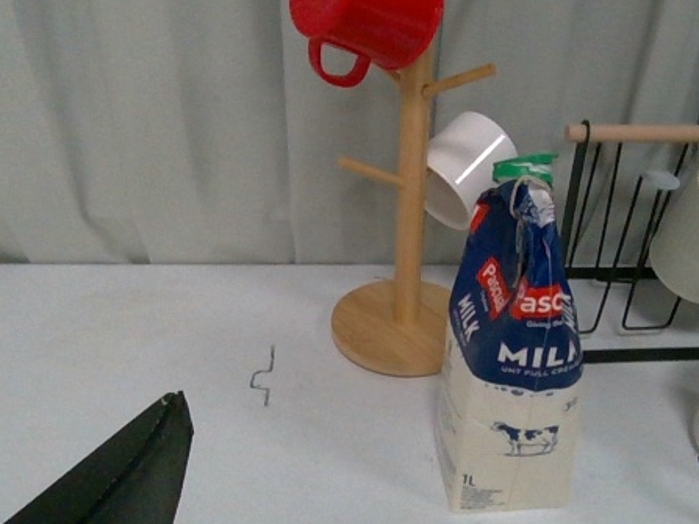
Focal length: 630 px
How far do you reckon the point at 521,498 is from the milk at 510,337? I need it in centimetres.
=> roughly 12.9 cm
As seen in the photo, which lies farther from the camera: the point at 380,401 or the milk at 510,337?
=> the point at 380,401
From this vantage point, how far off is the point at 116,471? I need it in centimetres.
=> roughly 8.0 cm
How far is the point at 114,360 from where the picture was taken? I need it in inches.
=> roughly 20.1 in
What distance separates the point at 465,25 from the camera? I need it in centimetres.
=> roughly 47.2 cm
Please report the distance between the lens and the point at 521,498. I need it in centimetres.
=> roughly 37.5 cm
